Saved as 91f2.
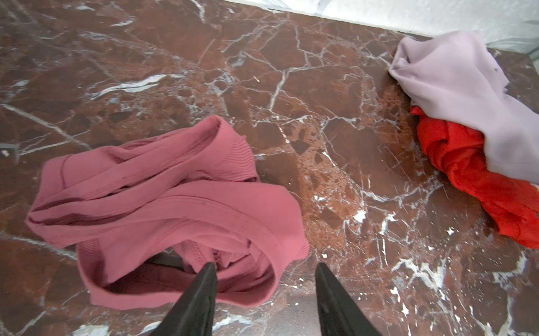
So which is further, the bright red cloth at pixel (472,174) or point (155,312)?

The bright red cloth at pixel (472,174) is deeper.

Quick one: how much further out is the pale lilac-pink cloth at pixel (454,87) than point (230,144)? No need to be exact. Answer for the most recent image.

88 mm, approximately.

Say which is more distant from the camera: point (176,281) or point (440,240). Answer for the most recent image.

My answer is point (440,240).

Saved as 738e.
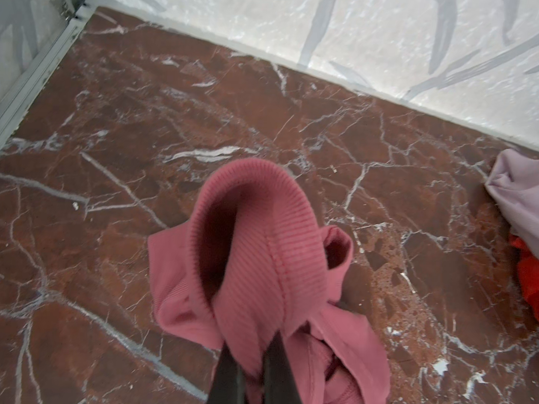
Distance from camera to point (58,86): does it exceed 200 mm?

yes

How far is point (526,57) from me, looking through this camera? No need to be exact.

Roughly 390 mm.

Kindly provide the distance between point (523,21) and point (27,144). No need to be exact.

652 mm

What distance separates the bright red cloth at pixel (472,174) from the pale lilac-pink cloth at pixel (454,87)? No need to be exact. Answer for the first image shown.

It's about 128 mm.

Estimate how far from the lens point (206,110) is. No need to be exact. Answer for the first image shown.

Roughly 280 mm from the viewpoint.

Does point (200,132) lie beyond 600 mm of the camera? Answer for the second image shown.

no

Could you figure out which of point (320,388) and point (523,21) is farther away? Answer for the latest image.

That's point (523,21).

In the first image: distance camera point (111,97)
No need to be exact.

Close to 260 mm.

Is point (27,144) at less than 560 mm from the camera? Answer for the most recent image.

yes

